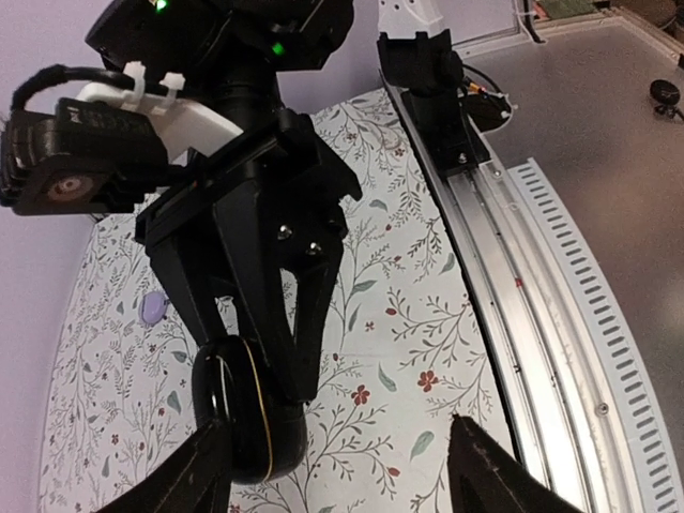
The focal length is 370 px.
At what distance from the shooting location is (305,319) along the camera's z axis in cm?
14.2

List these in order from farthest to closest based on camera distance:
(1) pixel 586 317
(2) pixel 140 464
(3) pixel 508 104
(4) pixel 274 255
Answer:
(3) pixel 508 104 → (2) pixel 140 464 → (1) pixel 586 317 → (4) pixel 274 255

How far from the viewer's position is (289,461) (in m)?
0.111

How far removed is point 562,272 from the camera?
0.305 m

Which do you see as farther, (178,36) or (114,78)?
(178,36)

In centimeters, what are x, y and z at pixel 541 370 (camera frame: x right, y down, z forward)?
(16.9, 9.7, 27.0)

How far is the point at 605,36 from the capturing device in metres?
0.459

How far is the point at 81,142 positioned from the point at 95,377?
1.769 feet

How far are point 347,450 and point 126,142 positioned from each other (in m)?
0.298

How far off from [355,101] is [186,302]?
528 mm

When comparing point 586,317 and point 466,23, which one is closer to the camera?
point 586,317

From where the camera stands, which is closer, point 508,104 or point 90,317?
point 508,104

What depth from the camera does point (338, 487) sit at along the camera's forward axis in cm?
27.8

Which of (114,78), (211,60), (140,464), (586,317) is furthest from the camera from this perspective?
(140,464)

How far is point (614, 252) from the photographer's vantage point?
0.959 feet

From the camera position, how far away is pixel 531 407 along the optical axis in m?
0.258

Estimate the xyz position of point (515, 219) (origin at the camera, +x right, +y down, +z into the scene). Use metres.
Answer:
(0.182, -0.039, 0.354)

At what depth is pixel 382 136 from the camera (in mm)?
501

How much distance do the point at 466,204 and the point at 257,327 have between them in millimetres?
324

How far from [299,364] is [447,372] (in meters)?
0.215

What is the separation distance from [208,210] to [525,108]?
1.525ft

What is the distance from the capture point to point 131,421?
393mm

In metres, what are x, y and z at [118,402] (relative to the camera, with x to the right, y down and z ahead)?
(-0.311, 0.204, 0.417)
